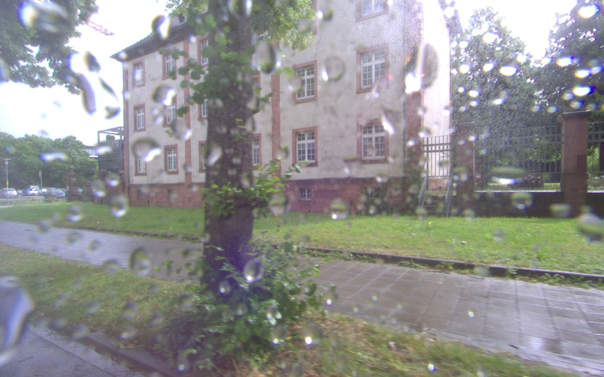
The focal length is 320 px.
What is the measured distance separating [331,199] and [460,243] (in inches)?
390

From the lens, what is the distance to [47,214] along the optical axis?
1631 centimetres

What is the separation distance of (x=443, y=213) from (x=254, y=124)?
446 inches

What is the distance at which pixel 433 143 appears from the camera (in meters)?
16.2

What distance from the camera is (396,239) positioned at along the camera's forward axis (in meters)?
7.20

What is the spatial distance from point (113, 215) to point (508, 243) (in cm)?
1526

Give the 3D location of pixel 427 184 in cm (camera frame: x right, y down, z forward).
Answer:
(549, -18, 1398)

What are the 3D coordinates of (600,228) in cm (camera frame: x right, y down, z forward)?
(745, 96, 792)

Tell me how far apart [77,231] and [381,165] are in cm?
1229

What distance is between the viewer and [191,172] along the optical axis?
22.0 meters

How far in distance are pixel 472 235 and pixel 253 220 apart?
19.8 feet

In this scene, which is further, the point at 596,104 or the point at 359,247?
the point at 596,104

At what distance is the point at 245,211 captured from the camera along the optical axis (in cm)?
308

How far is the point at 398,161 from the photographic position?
47.6ft

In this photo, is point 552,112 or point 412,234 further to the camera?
point 552,112

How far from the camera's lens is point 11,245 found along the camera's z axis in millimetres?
8272

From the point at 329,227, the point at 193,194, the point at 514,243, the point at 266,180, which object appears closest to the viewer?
the point at 266,180

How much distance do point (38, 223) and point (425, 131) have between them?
57.2 feet

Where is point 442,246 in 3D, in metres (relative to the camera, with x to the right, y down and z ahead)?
(2.77, 1.11, 6.27)

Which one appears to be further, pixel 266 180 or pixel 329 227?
pixel 329 227

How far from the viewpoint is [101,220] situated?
1309 cm

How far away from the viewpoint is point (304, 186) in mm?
17102

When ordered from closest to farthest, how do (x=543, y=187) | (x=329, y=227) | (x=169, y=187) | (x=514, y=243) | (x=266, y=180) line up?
1. (x=266, y=180)
2. (x=514, y=243)
3. (x=329, y=227)
4. (x=543, y=187)
5. (x=169, y=187)
